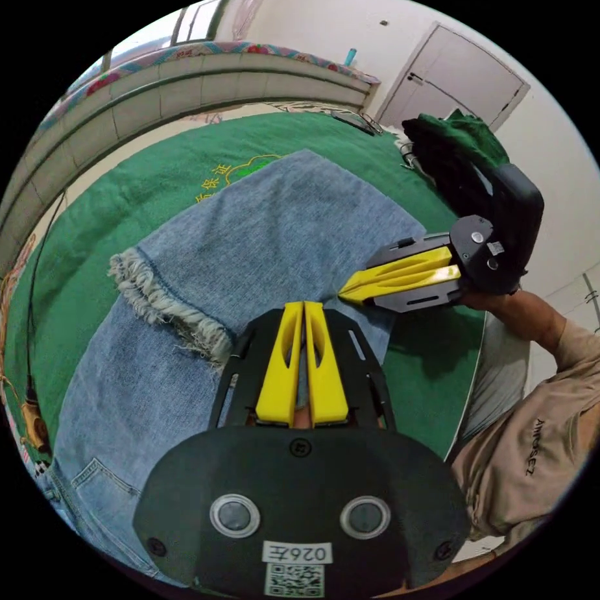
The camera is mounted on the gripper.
What's the camera's distance to point (x=220, y=153)? -> about 32cm
What's the distance between point (x=220, y=153) and point (x=172, y=205)? -> about 19cm
What's nearer the camera in this picture, point (x=207, y=161) or point (x=440, y=375)? -> point (x=440, y=375)
110cm: is point (x=377, y=156) farther than that from the camera? -> nope
If you measured from the camera, would point (x=171, y=199) or point (x=438, y=446) be closer? -> point (x=438, y=446)
